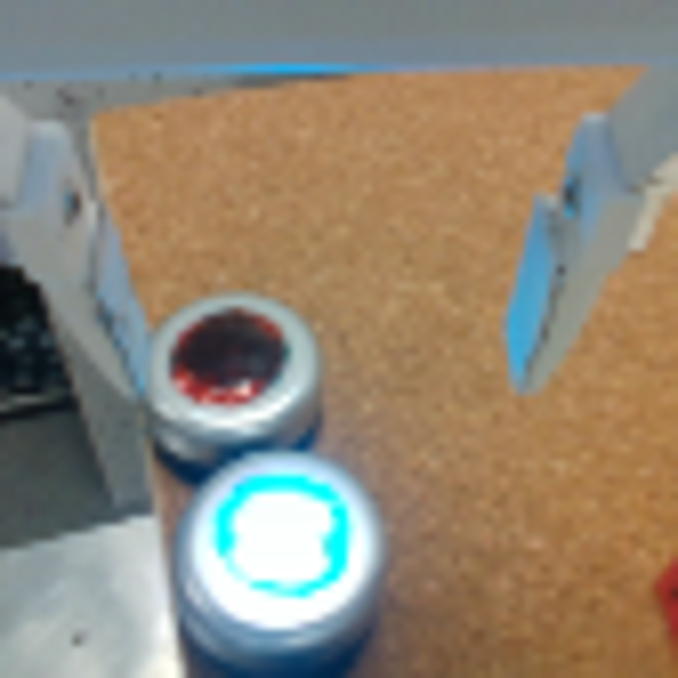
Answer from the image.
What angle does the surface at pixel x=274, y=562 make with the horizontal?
Around 4 deg.
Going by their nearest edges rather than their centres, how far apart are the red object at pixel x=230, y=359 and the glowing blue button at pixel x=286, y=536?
Around 3.3 cm.
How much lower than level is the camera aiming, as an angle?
Around 52 deg.
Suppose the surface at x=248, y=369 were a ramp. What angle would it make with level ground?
Around 8 deg.
